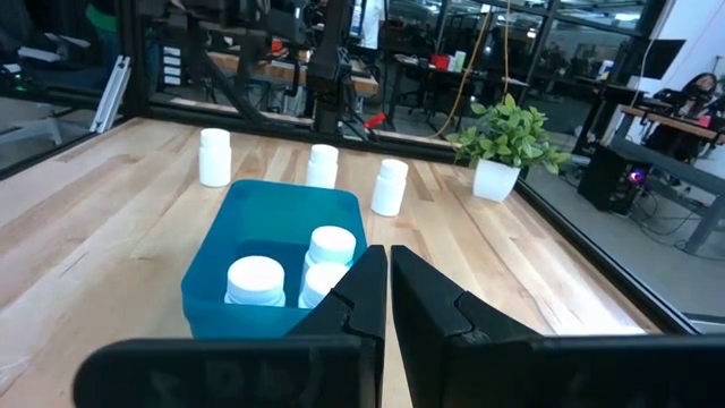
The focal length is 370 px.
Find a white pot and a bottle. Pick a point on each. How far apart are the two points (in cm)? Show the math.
White pot: pixel (494, 180), depth: about 59.1 cm
Bottle: pixel (389, 192), depth: about 48.6 cm
Offset across the image: about 17.9 cm
Depth offset = 59.1 - 48.6 = 10.5 cm
Total distance = sqrt(offset across the image^2 + depth offset^2) = sqrt(17.9^2 + 10.5^2) = 20.8 cm
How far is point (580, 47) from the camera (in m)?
3.587
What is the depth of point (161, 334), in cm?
26.7
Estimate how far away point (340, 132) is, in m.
0.733
